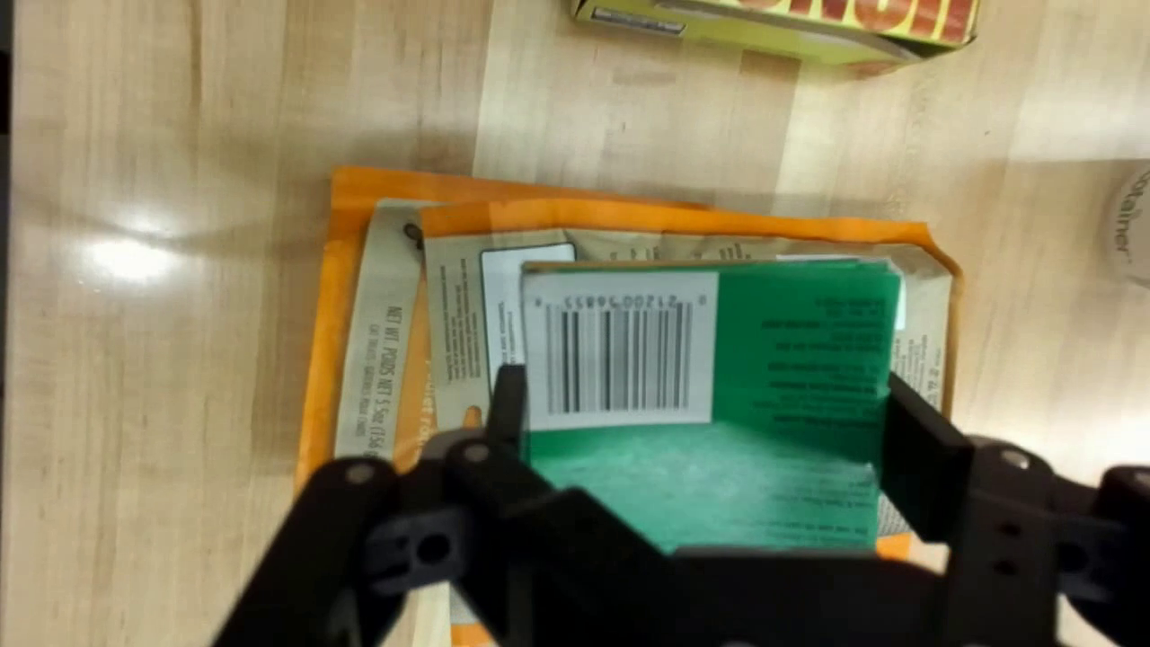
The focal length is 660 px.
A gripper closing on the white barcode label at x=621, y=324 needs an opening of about 1.6 inches.
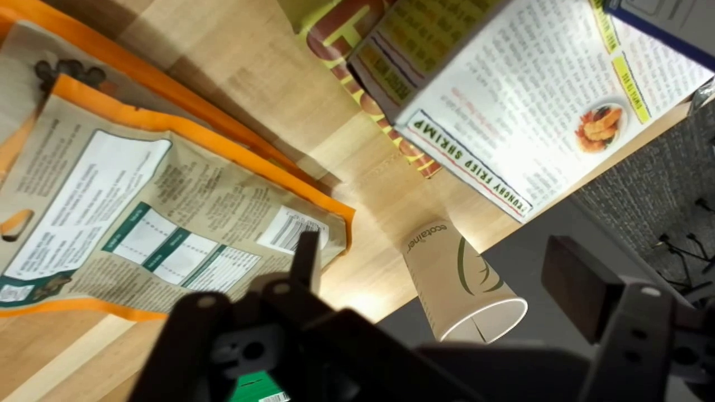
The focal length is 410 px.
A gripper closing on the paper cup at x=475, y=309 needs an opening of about 2.9 inches.
